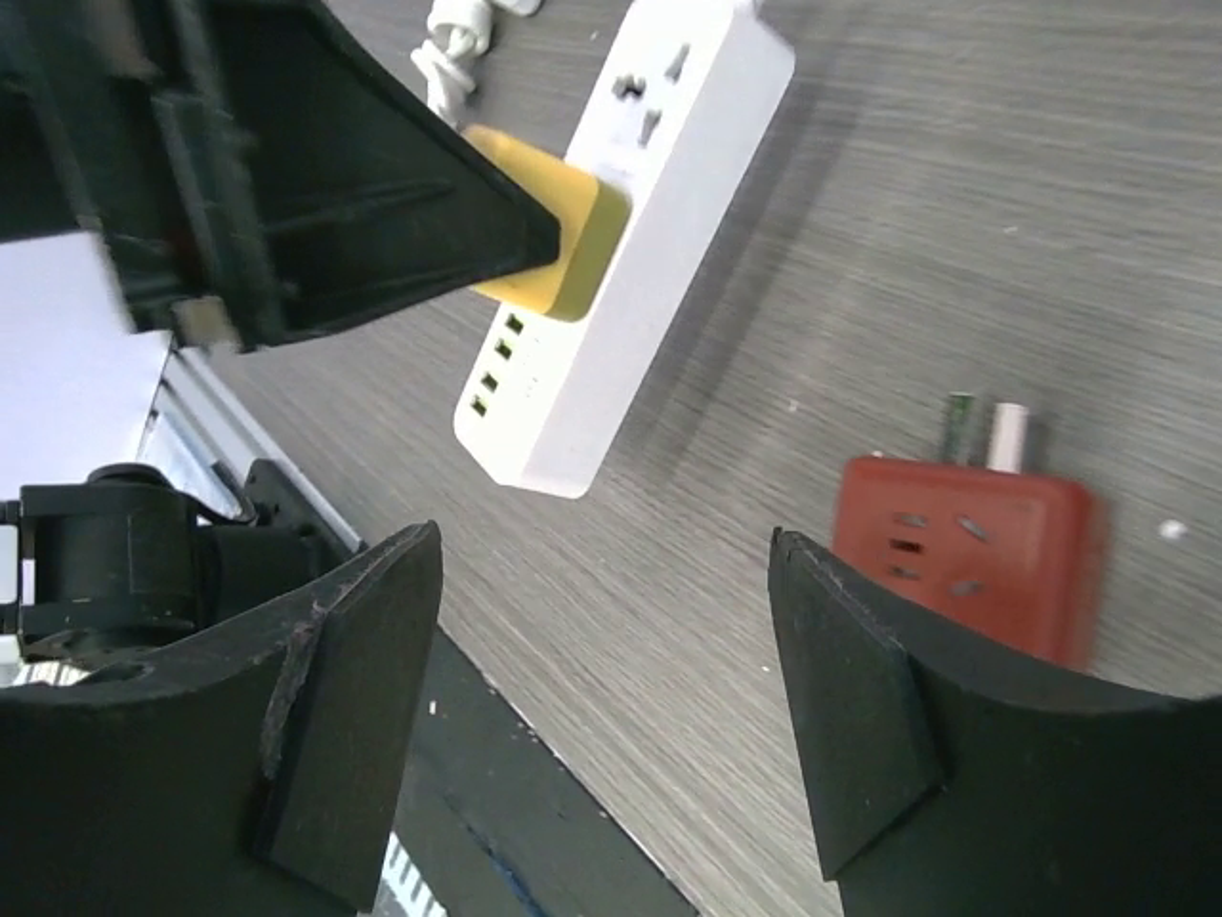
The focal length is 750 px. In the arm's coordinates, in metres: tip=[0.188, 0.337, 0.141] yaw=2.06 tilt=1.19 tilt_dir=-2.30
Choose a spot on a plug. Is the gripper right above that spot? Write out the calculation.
Plug: at (564, 251)
Where the gripper would land: (855, 567)
Offset right in the picture: about -0.036 m
Offset up in the picture: about 0.084 m
Picture right, in the arm's axes = (cos(yaw), sin(yaw)) = (cos(2.06), sin(2.06)) = (-0.470, 0.883)
Picture up, in the arm's axes = (-sin(yaw), cos(yaw)) = (-0.883, -0.470)
Move = offset right * picture right + offset up * picture up = -0.036 * (-0.470, 0.883) + 0.084 * (-0.883, -0.470) = (-0.057, -0.071) m
New position = tip + move = (0.188, 0.337) + (-0.057, -0.071) = (0.131, 0.266) m
Distance to move = sqrt((-0.057)^2 + (-0.071)^2) = 0.091 m
Lined up (within 0.02 m)? 0.091 >= 0.02, so no
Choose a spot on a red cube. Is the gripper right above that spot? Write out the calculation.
Red cube: at (965, 545)
Where the gripper would land: (855, 567)
Offset right in the picture: about 0.050 m
Offset up in the picture: about 0.003 m
Picture right, in the arm's axes = (cos(yaw), sin(yaw)) = (cos(2.06), sin(2.06)) = (-0.470, 0.883)
Picture up, in the arm's axes = (-sin(yaw), cos(yaw)) = (-0.883, -0.470)
Move = offset right * picture right + offset up * picture up = 0.050 * (-0.470, 0.883) + 0.003 * (-0.883, -0.470) = (-0.026, 0.043) m
New position = tip + move = (0.188, 0.337) + (-0.026, 0.043) = (0.162, 0.380) m
Distance to move = sqrt((-0.026)^2 + 0.043^2) = 0.050 m
Lined up (within 0.02 m)? 0.050 >= 0.02, so no
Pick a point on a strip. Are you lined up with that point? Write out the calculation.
Strip: at (659, 191)
Where the gripper would land: (855, 567)
Offset right in the picture: about -0.019 m
Offset up in the picture: about 0.105 m
Picture right, in the arm's axes = (cos(yaw), sin(yaw)) = (cos(2.06), sin(2.06)) = (-0.470, 0.883)
Picture up, in the arm's axes = (-sin(yaw), cos(yaw)) = (-0.883, -0.470)
Move = offset right * picture right + offset up * picture up = -0.019 * (-0.470, 0.883) + 0.105 * (-0.883, -0.470) = (-0.084, -0.066) m
New position = tip + move = (0.188, 0.337) + (-0.084, -0.066) = (0.104, 0.271) m
Distance to move = sqrt((-0.084)^2 + (-0.066)^2) = 0.107 m
Lined up (within 0.02 m)? 0.107 >= 0.02, so no
